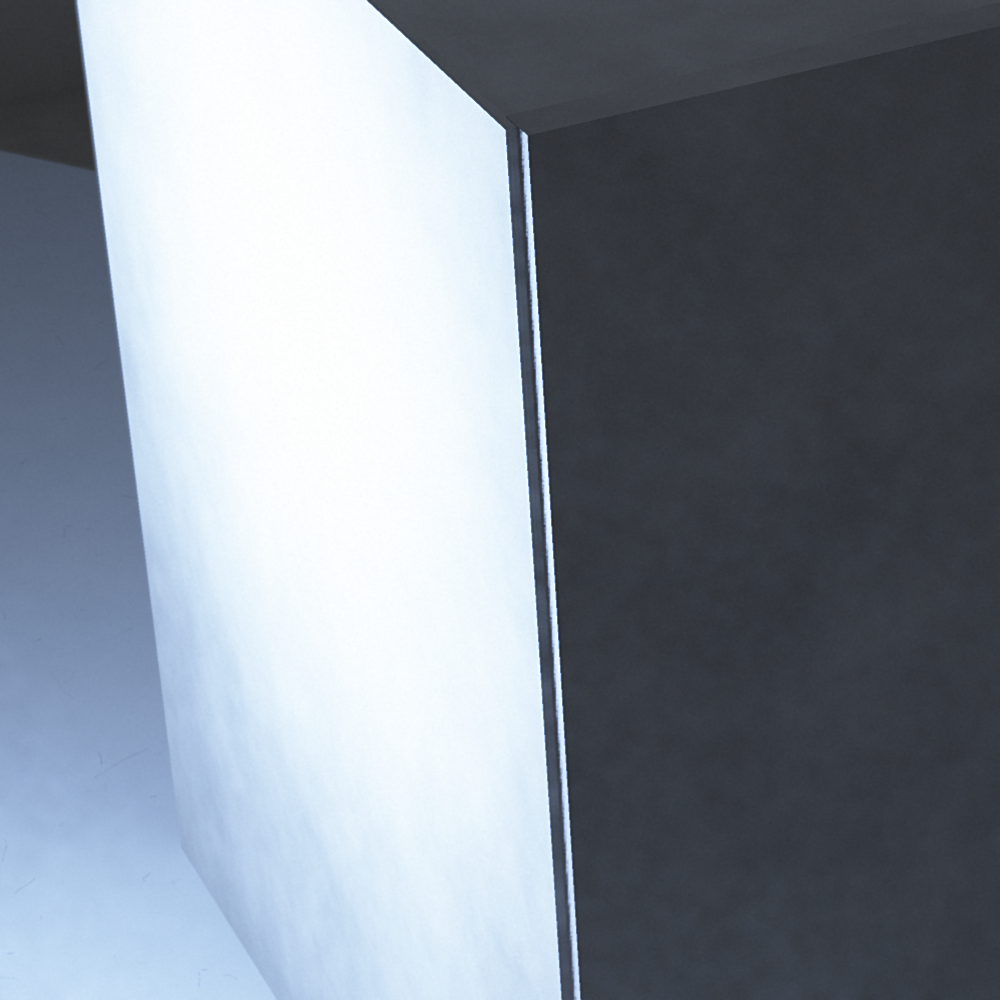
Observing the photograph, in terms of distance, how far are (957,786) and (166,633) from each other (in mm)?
483

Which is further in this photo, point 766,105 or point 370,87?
point 370,87

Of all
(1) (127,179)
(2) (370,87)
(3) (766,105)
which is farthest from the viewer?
(1) (127,179)

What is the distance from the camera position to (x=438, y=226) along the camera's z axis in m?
1.174

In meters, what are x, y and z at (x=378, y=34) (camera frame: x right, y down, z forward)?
(-0.037, -0.142, 1.182)

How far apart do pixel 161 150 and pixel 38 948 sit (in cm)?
39.3

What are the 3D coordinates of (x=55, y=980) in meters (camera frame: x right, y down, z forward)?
(-0.189, 0.205, 1.647)

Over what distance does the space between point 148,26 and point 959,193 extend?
0.392 metres

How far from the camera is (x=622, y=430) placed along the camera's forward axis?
1150 millimetres

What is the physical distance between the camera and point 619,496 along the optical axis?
1.160 meters

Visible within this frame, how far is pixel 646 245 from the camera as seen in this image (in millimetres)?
1124

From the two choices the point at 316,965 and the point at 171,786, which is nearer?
the point at 316,965

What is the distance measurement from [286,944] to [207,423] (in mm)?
231

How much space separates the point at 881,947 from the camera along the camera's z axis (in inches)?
50.60

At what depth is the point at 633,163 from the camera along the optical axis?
1.109 metres

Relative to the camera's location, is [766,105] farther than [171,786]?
No

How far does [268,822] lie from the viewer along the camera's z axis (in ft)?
5.126

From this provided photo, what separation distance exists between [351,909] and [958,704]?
315mm

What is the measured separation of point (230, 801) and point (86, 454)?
469mm

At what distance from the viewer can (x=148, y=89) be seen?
4.773 ft

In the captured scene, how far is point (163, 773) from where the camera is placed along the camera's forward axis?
5.837 feet

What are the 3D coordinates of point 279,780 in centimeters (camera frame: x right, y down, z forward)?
(-8.7, 11.1, 152.8)

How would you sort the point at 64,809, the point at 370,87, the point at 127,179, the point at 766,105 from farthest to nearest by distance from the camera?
the point at 64,809, the point at 127,179, the point at 370,87, the point at 766,105
